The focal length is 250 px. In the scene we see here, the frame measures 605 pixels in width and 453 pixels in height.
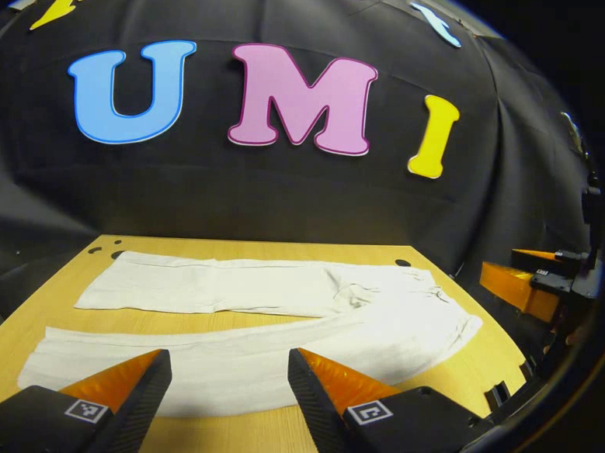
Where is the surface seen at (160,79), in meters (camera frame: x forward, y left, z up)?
(0.373, 0.264, 0.365)

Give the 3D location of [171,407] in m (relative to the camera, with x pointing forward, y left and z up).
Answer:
(0.188, 0.135, -0.247)

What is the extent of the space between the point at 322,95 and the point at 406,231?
19.92 inches

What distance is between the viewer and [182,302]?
15.52 inches

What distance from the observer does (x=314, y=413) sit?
8.6 cm

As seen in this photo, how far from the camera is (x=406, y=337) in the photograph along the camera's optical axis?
1.337ft

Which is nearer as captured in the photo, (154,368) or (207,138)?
(154,368)

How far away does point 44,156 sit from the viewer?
34.6 cm

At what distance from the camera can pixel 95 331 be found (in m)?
0.26

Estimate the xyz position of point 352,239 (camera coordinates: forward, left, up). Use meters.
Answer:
(0.735, -0.153, -0.041)

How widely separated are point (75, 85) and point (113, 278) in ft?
1.77

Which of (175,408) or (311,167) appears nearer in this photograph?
(175,408)

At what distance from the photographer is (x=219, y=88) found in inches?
16.88

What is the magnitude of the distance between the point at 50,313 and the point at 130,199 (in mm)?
372

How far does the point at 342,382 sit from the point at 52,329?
447 mm

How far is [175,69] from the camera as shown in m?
0.37

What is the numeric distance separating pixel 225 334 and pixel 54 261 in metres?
0.61

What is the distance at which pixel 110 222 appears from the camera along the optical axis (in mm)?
518

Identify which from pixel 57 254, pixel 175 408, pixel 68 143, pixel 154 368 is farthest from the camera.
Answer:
pixel 57 254

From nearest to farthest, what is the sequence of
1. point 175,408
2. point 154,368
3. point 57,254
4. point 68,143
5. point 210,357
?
point 154,368, point 175,408, point 210,357, point 68,143, point 57,254

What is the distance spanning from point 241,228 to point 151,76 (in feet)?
1.58

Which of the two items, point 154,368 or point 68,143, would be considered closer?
point 154,368

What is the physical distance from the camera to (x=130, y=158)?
44.8 centimetres
